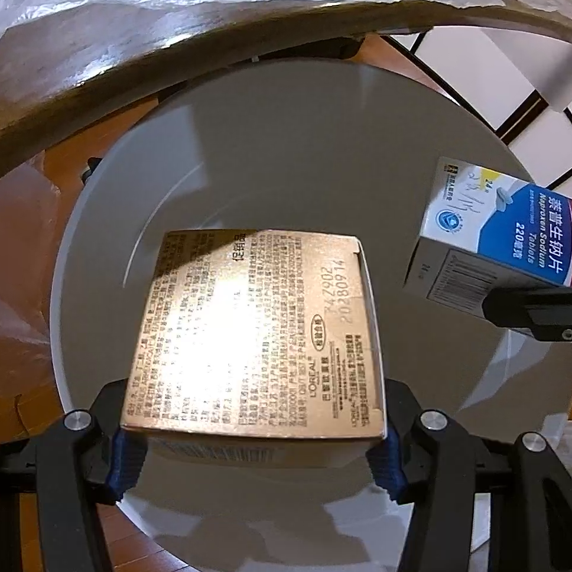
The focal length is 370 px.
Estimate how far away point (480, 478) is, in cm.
6.1
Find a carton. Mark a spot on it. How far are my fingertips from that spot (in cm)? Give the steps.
Where the fingertips would meet: pixel (253, 361), depth ≈ 13.1 cm
Carton: pixel (257, 360), depth ≈ 8.4 cm
Ahead = object depth − fingertip depth = 8.4 − 13.1 = -4.7 cm
Right of the fingertips ≈ 0.1 cm
Down from the fingertips ≈ -1.3 cm
Distance = √(ahead² + right² + down²) = √((-4.7)² + 0.1² + (-1.3)²) = 4.9 cm
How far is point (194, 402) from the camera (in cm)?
7.8
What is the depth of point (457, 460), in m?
0.061
